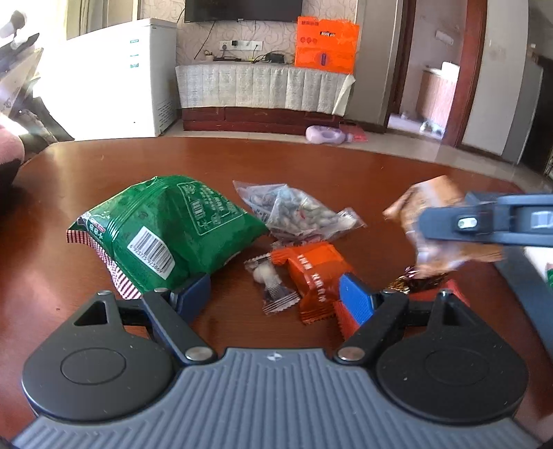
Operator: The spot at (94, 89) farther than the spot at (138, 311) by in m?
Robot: Around 1.24 meters
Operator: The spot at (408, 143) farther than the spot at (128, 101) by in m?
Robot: Around 0.68 meters
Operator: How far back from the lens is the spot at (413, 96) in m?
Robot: Around 3.17 meters
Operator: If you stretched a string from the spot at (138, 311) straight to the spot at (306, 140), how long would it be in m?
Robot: Around 1.87 meters
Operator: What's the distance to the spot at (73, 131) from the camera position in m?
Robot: Around 1.49 meters
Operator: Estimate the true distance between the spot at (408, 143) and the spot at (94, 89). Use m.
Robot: Around 2.65 meters
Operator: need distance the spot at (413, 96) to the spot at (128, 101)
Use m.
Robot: Around 3.66 meters
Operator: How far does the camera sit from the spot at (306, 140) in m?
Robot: Around 1.84 meters
